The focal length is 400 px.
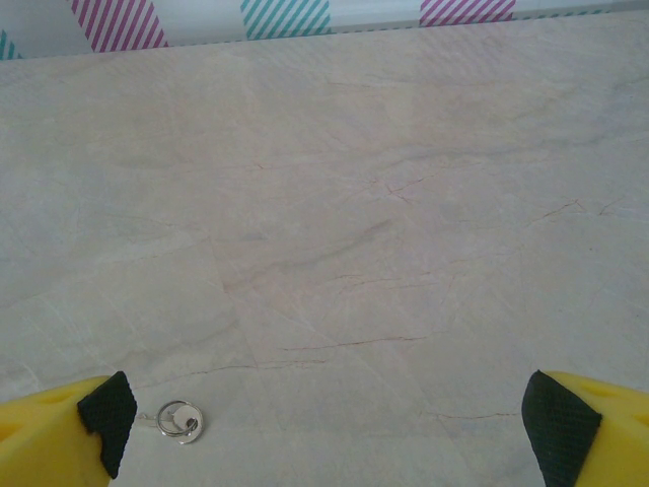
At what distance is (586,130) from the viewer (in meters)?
0.251

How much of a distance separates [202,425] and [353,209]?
13.3cm

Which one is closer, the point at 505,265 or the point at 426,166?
the point at 505,265

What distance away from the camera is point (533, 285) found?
0.185 meters

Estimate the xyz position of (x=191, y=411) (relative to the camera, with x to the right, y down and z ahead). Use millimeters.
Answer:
(-53, 69, 164)

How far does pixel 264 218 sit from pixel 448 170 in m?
0.114

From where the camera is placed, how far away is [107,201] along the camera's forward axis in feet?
0.837

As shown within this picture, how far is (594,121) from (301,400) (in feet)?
0.831

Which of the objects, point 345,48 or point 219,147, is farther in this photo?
point 345,48

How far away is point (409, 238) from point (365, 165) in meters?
0.065

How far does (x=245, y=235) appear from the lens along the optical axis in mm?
224

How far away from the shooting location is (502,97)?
28.3 centimetres

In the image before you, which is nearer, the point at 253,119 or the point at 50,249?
the point at 50,249

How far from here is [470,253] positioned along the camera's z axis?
0.200 m

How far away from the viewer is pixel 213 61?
1.206ft

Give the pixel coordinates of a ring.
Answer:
(179,420)

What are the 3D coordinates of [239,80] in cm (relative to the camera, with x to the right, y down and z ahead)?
(-6.8, -14.1, 34.0)

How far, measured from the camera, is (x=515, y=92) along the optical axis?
28.6cm
